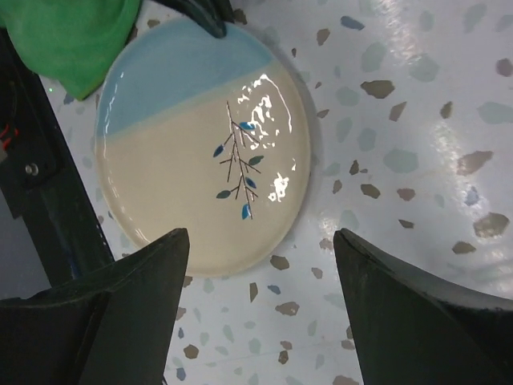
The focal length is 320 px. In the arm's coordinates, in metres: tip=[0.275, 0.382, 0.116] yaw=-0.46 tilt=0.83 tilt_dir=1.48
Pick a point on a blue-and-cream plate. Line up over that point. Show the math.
Blue-and-cream plate: at (203, 140)
Going straight down, the gripper lands at: (308, 207)
Error right in the picture ≈ -0.083 m
Error up in the picture ≈ 0.051 m
Picture right, in the arm's axes = (cos(yaw), sin(yaw)) = (cos(-0.46), sin(-0.46)) = (0.896, -0.444)
Picture up, in the arm's axes = (-sin(yaw), cos(yaw)) = (0.444, 0.896)
Move = error right × picture right + error up × picture up = -0.083 × (0.896, -0.444) + 0.051 × (0.444, 0.896) = (-0.052, 0.083) m
Target = tip + move = (0.275, 0.382) + (-0.052, 0.083) = (0.223, 0.465) m
Length of the move = √((-0.052)² + 0.083²) = 0.098 m
Lined up before the move (within 0.02 m)? 0.098 ≥ 0.02, so no
